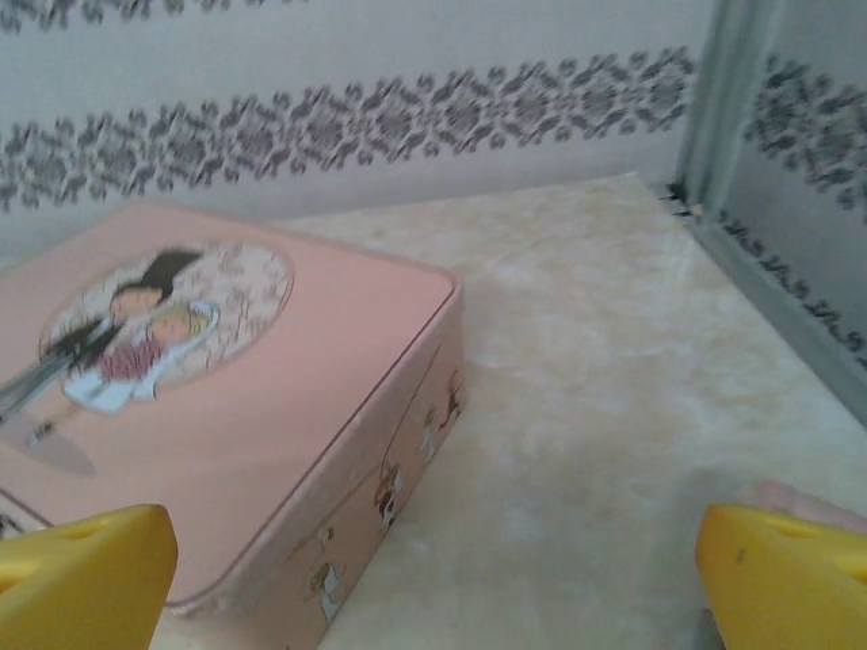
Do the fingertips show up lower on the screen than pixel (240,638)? no
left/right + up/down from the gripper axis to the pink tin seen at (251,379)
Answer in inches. left: 2.9, down: 1.5
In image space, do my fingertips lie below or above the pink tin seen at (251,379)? below
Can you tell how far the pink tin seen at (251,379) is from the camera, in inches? 8.5
